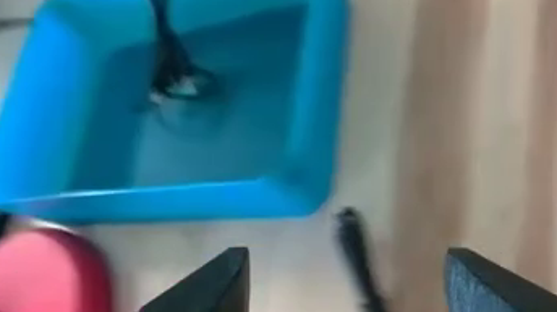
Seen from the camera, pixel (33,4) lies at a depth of 99.5 in.
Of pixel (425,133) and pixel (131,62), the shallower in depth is pixel (425,133).
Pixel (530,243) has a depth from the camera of 9.8 in.
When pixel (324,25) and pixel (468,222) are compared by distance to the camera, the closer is pixel (468,222).
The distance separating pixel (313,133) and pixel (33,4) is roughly 103.0 in.
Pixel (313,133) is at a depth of 11.4 in.
